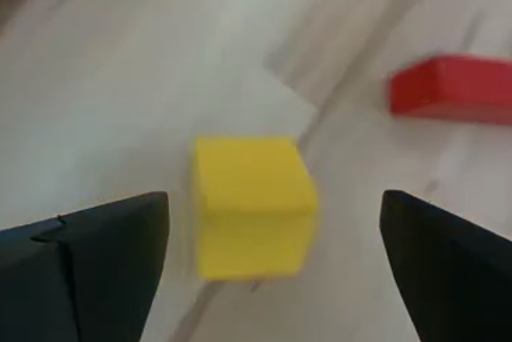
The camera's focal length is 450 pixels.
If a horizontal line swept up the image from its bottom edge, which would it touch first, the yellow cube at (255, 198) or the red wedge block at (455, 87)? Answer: the yellow cube
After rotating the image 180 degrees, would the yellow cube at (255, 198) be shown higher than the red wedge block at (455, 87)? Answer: yes
